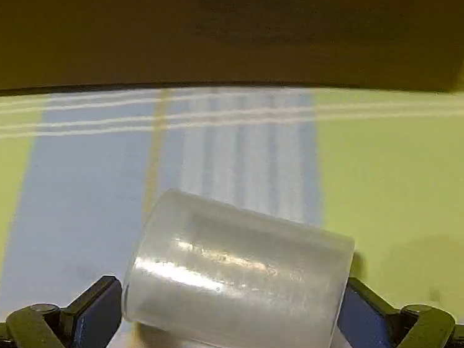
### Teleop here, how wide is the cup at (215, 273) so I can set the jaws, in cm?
roughly 4.2 cm

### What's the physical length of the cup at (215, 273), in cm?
I'd put the cup at (215, 273) at 6.1 cm.

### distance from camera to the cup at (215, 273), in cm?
13.0 cm.

